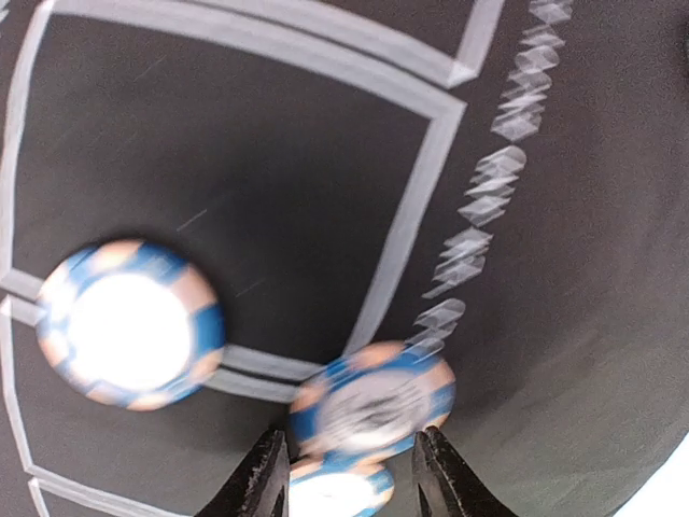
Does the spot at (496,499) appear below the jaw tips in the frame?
Yes.
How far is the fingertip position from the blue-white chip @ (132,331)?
6.5 cm.
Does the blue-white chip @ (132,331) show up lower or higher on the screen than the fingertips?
Higher.
